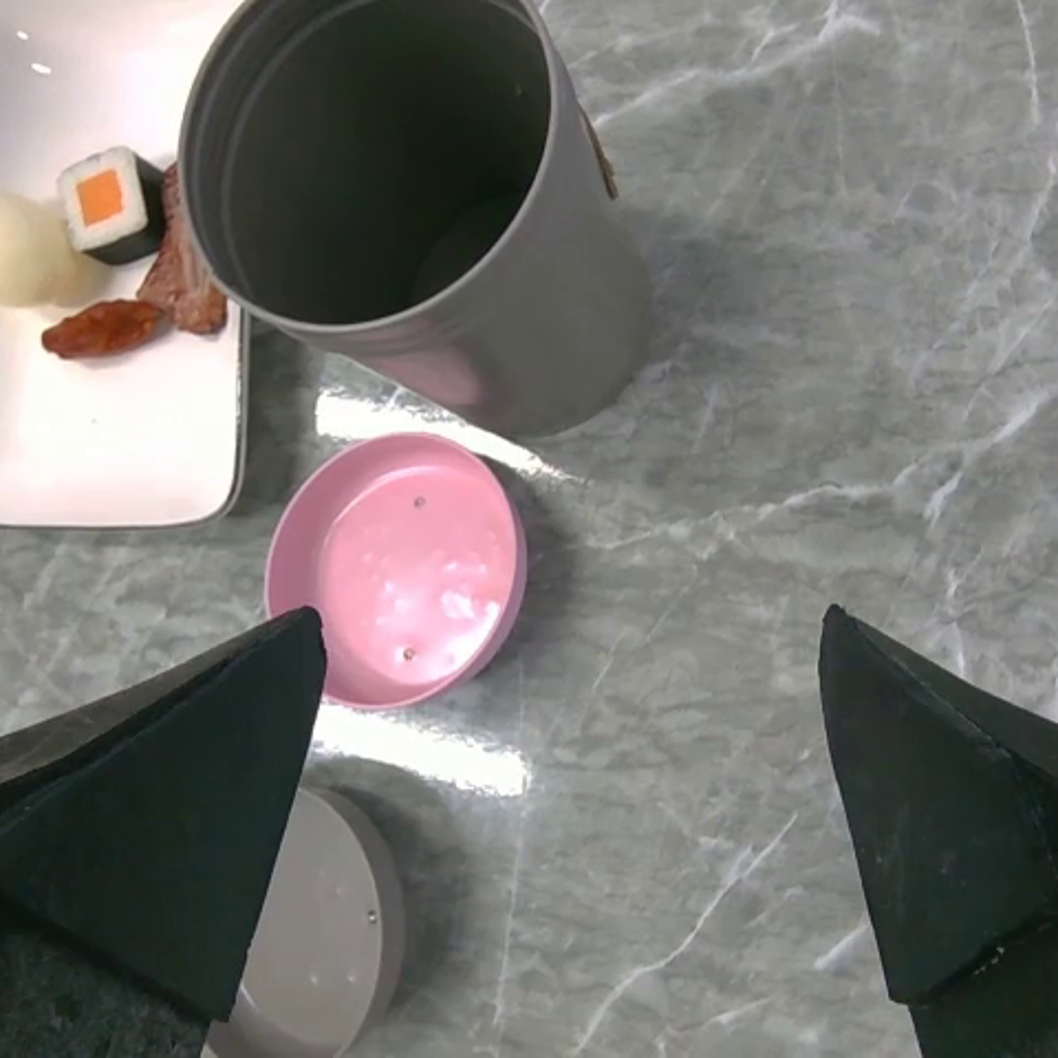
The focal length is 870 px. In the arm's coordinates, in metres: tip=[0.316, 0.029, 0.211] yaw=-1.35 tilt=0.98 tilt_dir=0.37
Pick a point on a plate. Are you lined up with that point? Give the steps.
Plate: pixel (122, 441)
Where the gripper would land if lowered straight down: (697, 613)
Offset right in the image ≈ -0.259 m
Offset up in the image ≈ 0.076 m
Image right, in the arm's axes = (cos(yaw), sin(yaw)) = (cos(-1.35), sin(-1.35)) = (0.219, -0.976)
Image up, in the arm's axes = (-sin(yaw), cos(yaw)) = (0.976, 0.219)
Move = offset right × image right + offset up × image up = -0.259 × (0.219, -0.976) + 0.076 × (0.976, 0.219) = (0.017, 0.269) m
Goal = tip + move = (0.316, 0.029) + (0.017, 0.269) = (0.333, 0.298) m
Length of the move = √(0.017² + 0.269²) = 0.270 m
Lined up (within 0.02 m)? 0.270 ≥ 0.02, so no
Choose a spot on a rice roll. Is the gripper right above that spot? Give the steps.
Rice roll: pixel (111, 192)
Where the gripper would land if lowered straight down: (697, 613)
Offset right in the image ≈ -0.251 m
Offset up in the image ≈ 0.183 m
Image right, in the arm's axes = (cos(yaw), sin(yaw)) = (cos(-1.35), sin(-1.35)) = (0.219, -0.976)
Image up, in the arm's axes = (-sin(yaw), cos(yaw)) = (0.976, 0.219)
Move = offset right × image right + offset up × image up = -0.251 × (0.219, -0.976) + 0.183 × (0.976, 0.219) = (0.124, 0.285) m
Goal = tip + move = (0.316, 0.029) + (0.124, 0.285) = (0.440, 0.314) m
Length of the move = √(0.124² + 0.285²) = 0.311 m
Lined up (within 0.02 m)? 0.311 ≥ 0.02, so no
